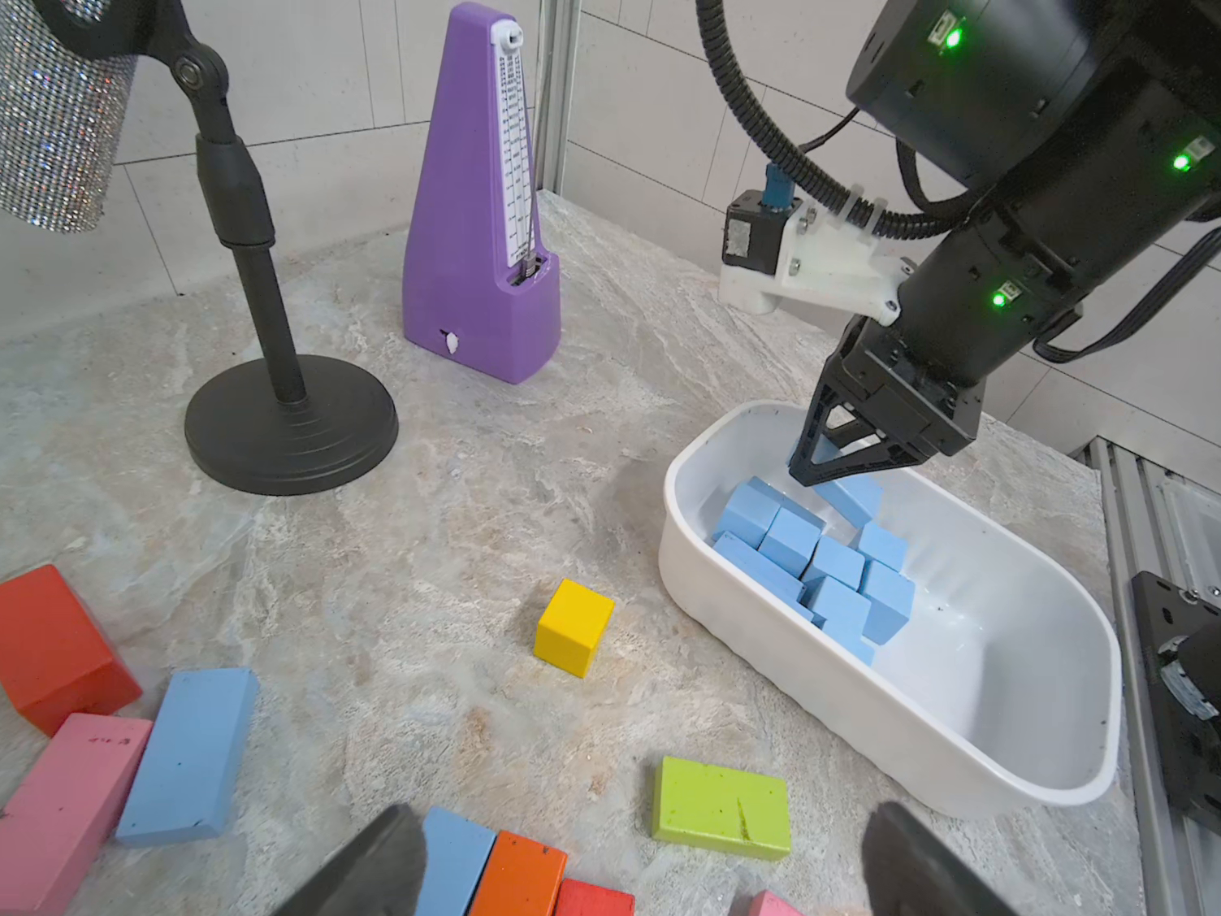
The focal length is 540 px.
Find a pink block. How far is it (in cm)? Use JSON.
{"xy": [28, 865], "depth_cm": 17.6}
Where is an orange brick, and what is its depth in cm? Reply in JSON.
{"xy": [54, 662], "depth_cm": 20.4}
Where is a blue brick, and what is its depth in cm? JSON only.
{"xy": [184, 783], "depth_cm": 19.9}
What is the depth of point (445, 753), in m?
0.240
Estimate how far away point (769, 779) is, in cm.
25.0
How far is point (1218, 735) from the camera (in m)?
0.322
